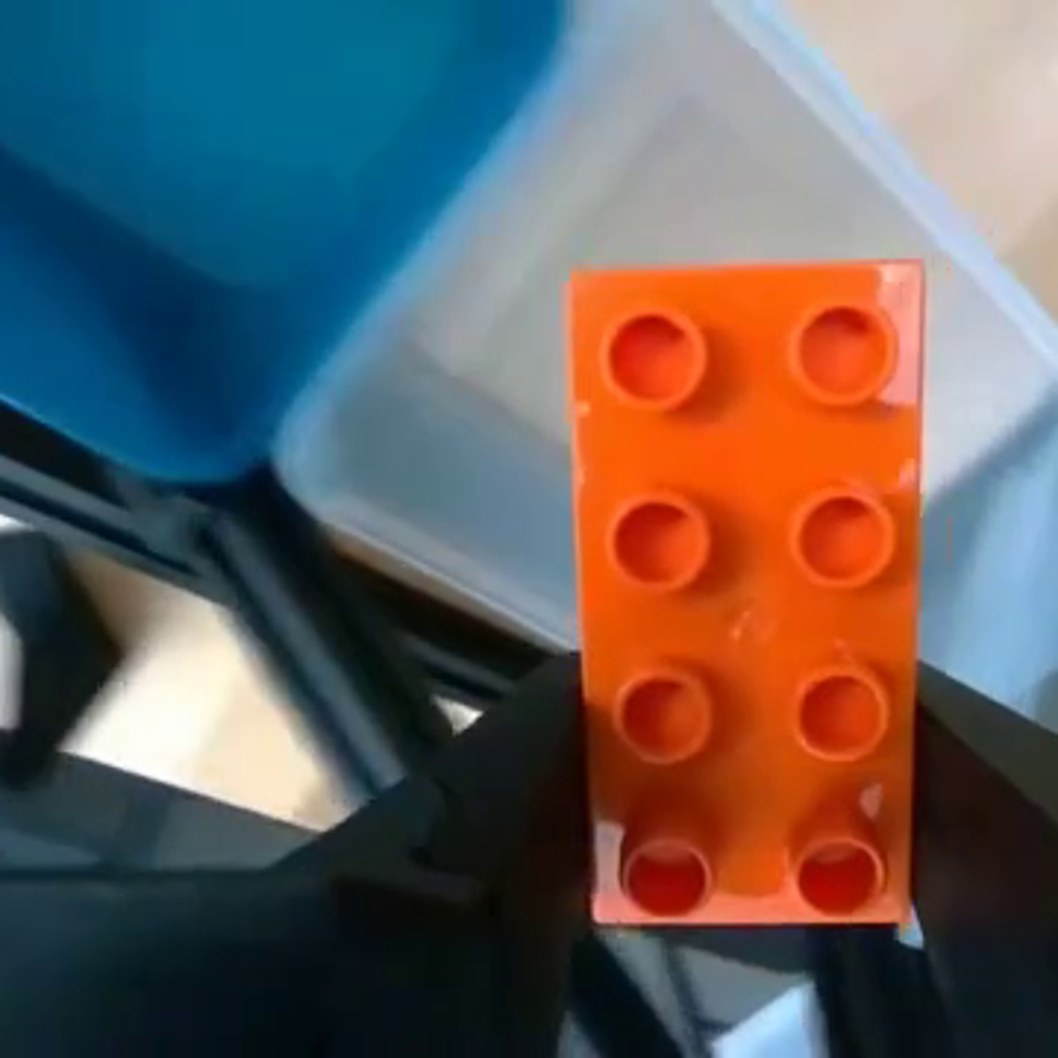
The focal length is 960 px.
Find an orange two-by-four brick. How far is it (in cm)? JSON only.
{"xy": [745, 365], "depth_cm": 8.3}
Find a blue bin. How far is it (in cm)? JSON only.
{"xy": [104, 192], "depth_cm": 21.5}
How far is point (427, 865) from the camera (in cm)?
6.1
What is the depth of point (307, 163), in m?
0.215
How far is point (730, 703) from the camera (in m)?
0.087
